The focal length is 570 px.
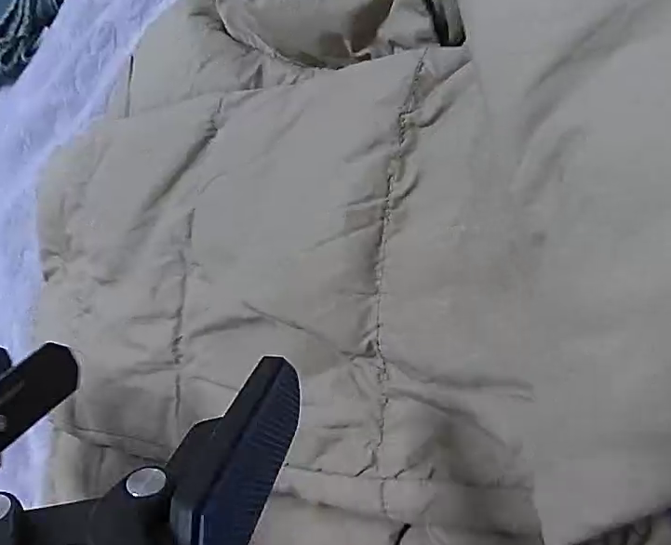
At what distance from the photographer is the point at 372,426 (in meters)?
0.15

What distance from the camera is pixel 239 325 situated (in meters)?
0.19

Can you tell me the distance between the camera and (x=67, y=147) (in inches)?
12.03

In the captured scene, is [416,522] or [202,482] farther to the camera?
[416,522]

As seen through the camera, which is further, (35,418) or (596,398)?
(35,418)

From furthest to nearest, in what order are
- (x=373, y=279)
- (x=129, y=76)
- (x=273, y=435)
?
(x=129, y=76) → (x=373, y=279) → (x=273, y=435)

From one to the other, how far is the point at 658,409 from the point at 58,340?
31.1 centimetres

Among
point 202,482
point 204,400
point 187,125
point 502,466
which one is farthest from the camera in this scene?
point 187,125

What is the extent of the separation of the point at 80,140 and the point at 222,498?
263 millimetres

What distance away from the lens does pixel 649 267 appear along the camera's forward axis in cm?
8.4

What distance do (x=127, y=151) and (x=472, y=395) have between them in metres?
0.20

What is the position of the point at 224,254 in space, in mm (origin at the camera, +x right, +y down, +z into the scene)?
(-39, -6, 201)

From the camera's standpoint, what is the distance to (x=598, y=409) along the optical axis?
0.09 metres

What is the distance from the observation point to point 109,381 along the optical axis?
0.802 ft

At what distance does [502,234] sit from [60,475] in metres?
0.30

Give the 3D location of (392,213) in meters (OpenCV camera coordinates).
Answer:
(0.015, -0.016, 0.155)

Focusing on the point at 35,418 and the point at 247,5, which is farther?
the point at 247,5

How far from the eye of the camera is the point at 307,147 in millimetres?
181

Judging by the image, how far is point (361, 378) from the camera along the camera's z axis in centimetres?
15.9

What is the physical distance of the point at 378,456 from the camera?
0.15 metres

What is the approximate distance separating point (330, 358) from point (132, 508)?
0.09m

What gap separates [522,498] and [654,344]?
0.07m

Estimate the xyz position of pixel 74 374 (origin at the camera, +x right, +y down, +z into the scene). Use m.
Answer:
(-0.091, 0.036, 0.181)
